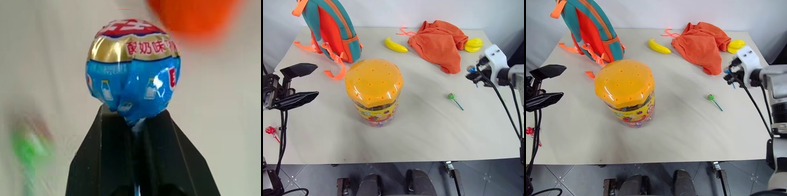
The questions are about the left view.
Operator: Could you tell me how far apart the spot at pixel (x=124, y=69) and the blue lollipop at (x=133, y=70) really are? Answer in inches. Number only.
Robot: 0.1
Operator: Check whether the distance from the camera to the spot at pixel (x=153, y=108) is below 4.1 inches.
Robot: Yes
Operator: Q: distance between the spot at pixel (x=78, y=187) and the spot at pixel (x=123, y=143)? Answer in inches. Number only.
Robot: 0.6
